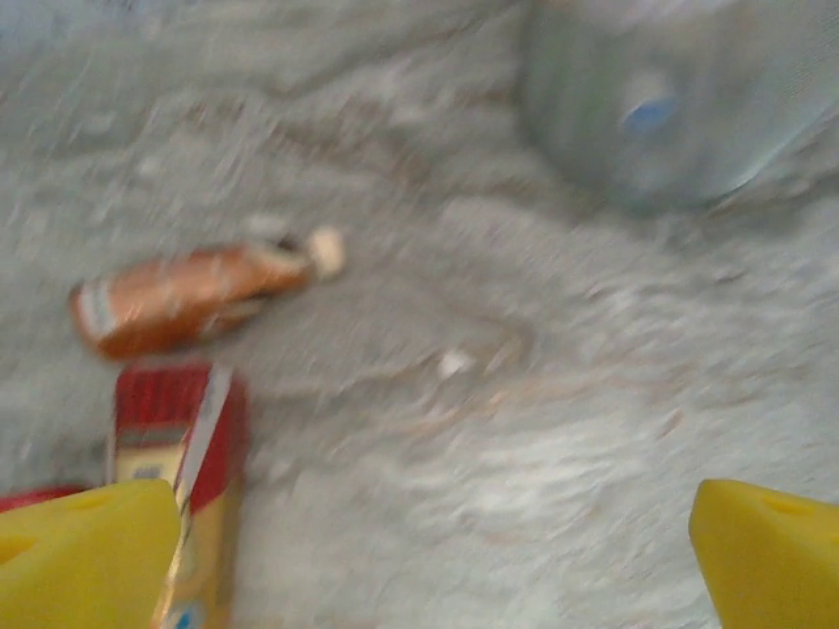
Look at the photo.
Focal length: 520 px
Input: How far should the jaws open to grab the orange-labelled bottle at (161, 304)?
Output: 5.4 cm
Input: Range to the orange-labelled bottle at (161, 304)?
Output: 30.3 cm
Input: What is the longest measurement of the orange-labelled bottle at (161, 304)?
Output: 16.5 cm
